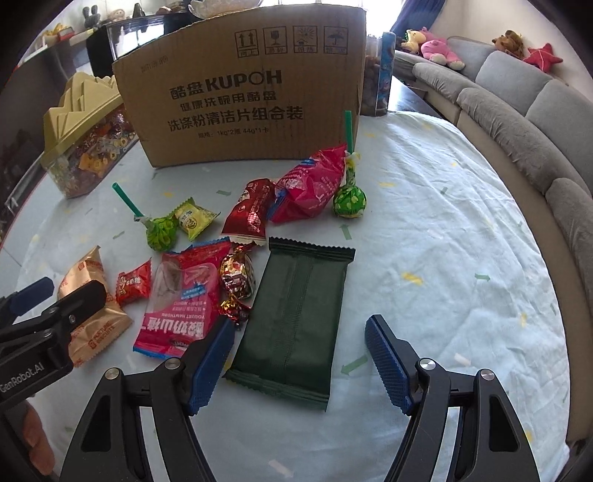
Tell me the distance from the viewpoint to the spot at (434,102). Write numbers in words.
one hundred one centimetres

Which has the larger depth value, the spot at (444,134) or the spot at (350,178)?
the spot at (444,134)

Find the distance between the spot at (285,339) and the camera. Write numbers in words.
eleven centimetres

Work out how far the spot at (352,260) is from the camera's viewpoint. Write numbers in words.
fourteen centimetres

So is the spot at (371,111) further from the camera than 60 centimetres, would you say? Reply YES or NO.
NO

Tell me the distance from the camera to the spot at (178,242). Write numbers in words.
sixteen centimetres

